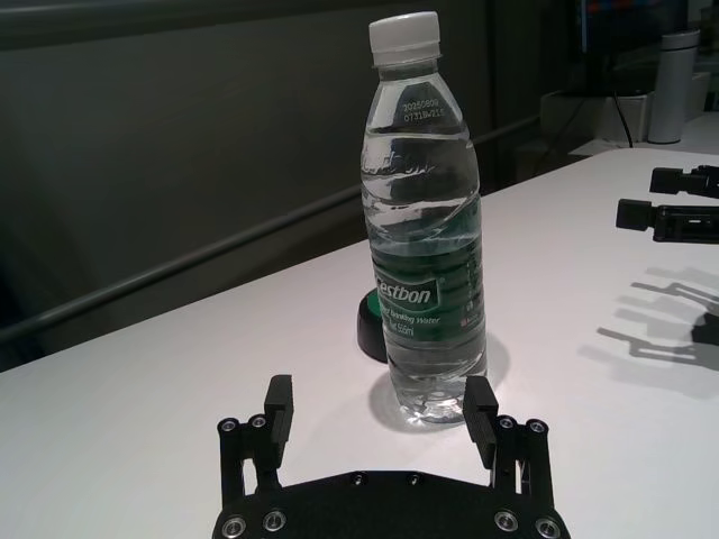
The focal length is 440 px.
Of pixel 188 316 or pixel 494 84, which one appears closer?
pixel 188 316

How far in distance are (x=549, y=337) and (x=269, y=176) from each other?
24.35 inches

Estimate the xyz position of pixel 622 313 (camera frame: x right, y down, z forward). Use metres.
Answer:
(0.210, 0.035, 0.344)

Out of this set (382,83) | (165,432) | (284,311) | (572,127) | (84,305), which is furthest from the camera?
(572,127)

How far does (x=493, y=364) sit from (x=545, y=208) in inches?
12.25

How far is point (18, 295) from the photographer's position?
64.7cm

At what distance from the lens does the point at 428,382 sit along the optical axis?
265 millimetres

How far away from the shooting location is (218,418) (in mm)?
316

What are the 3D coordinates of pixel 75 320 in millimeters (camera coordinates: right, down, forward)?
(-445, 82, 694)

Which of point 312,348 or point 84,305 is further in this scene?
point 84,305

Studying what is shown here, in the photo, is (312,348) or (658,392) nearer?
(658,392)

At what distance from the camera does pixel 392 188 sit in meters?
0.21

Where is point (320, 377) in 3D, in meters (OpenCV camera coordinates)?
(-0.027, 0.083, 0.337)

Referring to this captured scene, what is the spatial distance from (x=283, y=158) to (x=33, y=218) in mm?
407

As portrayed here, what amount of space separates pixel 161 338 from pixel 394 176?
12.68 inches

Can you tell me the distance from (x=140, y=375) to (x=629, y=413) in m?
0.37

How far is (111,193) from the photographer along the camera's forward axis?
671 mm

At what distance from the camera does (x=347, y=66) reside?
84.6 centimetres

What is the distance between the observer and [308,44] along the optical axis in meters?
0.78

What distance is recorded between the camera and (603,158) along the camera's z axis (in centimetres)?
68.8

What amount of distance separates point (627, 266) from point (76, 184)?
2.331 feet

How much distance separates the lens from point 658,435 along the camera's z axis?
0.801 ft

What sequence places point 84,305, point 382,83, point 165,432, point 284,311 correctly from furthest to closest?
point 84,305, point 284,311, point 165,432, point 382,83
